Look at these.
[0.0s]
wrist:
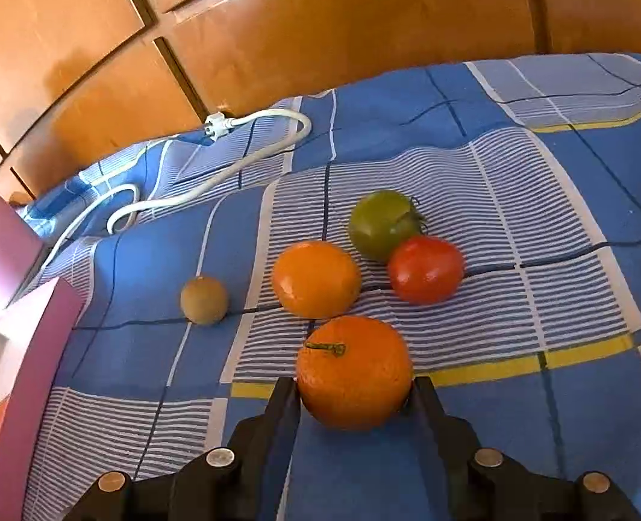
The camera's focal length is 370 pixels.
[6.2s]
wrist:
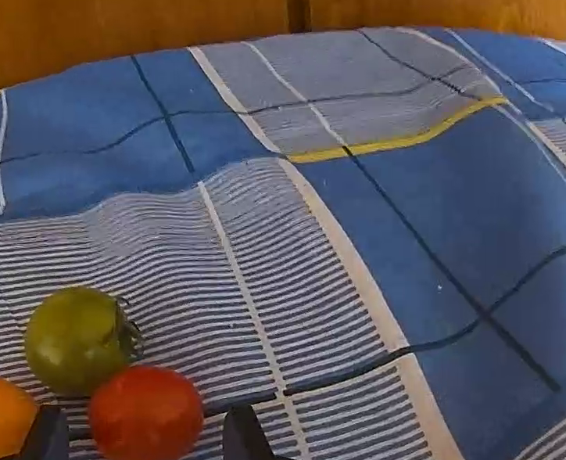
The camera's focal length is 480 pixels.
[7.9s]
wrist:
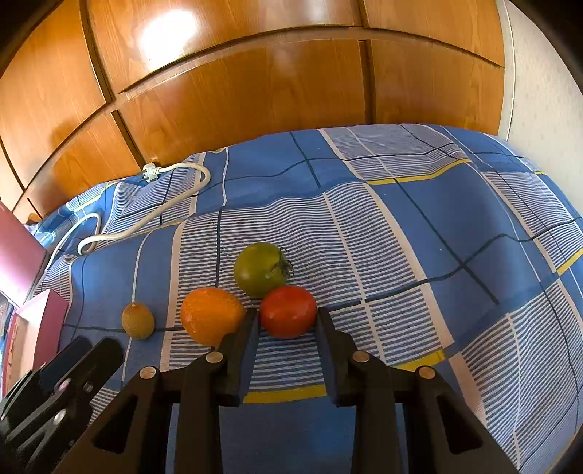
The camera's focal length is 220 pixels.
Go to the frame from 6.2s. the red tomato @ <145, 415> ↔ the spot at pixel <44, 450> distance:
3 cm
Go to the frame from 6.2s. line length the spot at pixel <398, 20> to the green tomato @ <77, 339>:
39 cm
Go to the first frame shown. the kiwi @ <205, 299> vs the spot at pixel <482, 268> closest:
the spot at pixel <482, 268>
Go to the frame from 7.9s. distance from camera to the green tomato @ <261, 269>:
12 cm
